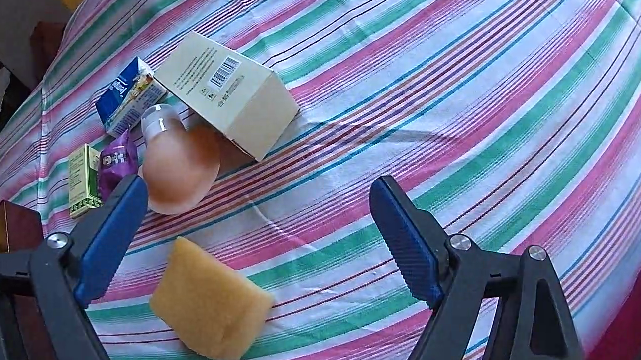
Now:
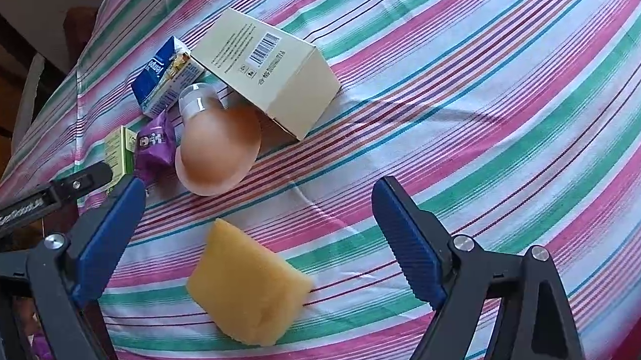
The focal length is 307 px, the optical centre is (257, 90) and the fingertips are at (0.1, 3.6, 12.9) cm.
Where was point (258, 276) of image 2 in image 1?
[223, 292]
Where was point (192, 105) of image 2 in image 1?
[154, 126]
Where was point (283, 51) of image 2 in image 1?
[242, 75]
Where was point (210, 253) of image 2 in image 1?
[173, 270]
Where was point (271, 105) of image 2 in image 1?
[230, 127]
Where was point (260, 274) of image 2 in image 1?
[224, 290]
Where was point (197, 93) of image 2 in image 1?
[159, 114]
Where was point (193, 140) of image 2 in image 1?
[155, 160]
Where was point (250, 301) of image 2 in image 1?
[215, 316]
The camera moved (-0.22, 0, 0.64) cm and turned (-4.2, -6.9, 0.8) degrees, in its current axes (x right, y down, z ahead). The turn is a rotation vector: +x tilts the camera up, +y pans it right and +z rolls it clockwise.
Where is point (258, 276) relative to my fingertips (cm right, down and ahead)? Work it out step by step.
In image 1: (223, 292)
Lens distortion: too large to triangulate
Estimated depth ≈ 14.4 cm
Right of the camera ≈ 0.1 cm
Down from the camera ≈ 10.1 cm
Offset = (right, down, depth) - fingertips = (0.1, 10.1, 14.4) - (0.1, 3.6, 12.9) = (0.0, 6.5, 1.5) cm
Is that point where the fingertips would close? no
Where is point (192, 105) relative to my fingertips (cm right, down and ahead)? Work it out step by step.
In image 1: (154, 126)
Lens distortion: small
Without the rotation = (154, 126) rotated by (4.2, 6.9, -0.8) degrees = (195, 104)
Shift in x = 195 - 192 = 3 px, too small to triangulate
Estimated depth ≈ 23.2 cm
Right of the camera = (x - centre x) × depth / focal length = (192 - 257) × 23.2 / 307 = -4.9 cm
Down from the camera = (y - centre y) × depth / focal length = (105 - 90) × 23.2 / 307 = 1.1 cm
Offset = (right, down, depth) - fingertips = (-4.9, 1.1, 23.2) - (0.1, 3.6, 12.9) = (-5.0, -2.5, 10.3) cm
Is that point where the fingertips would close? no
